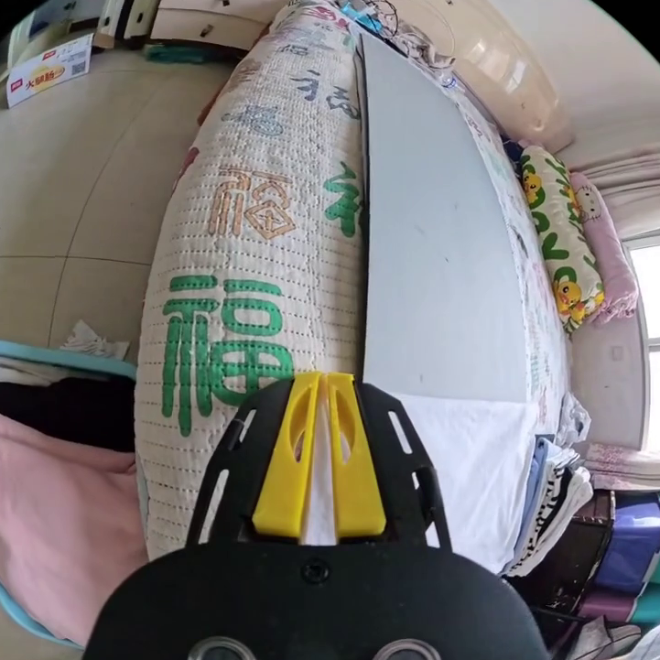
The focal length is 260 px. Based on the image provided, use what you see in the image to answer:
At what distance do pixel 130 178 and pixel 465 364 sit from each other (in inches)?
47.65

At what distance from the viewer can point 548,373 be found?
2.940 feet

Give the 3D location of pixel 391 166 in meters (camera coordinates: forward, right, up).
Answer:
(0.402, 0.107, 0.290)

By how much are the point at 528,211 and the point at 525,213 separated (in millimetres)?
185

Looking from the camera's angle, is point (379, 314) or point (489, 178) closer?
point (379, 314)

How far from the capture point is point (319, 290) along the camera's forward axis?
0.29 meters

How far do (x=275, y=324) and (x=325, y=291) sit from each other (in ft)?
0.25

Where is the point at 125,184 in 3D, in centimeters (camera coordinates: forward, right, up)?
(69.6, -73.9, 57.9)

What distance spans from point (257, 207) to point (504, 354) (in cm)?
58.7

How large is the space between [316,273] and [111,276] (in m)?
0.78

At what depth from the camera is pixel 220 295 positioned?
232 millimetres

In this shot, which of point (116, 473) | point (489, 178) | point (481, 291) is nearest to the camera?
point (116, 473)

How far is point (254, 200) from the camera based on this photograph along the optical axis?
0.28 metres

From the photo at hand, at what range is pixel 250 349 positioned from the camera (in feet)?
0.75

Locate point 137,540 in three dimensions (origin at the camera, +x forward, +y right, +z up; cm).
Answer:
(19.9, -25.3, -26.2)

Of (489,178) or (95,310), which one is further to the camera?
(489,178)

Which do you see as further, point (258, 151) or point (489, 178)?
point (489, 178)

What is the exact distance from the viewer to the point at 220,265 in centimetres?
23.9

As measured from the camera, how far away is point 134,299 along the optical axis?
2.208 ft

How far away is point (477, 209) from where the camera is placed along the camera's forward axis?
61.2 cm

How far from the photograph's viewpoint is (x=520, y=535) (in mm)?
538

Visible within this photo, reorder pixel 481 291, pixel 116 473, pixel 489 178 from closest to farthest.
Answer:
pixel 116 473, pixel 481 291, pixel 489 178

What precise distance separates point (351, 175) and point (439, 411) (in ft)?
1.20
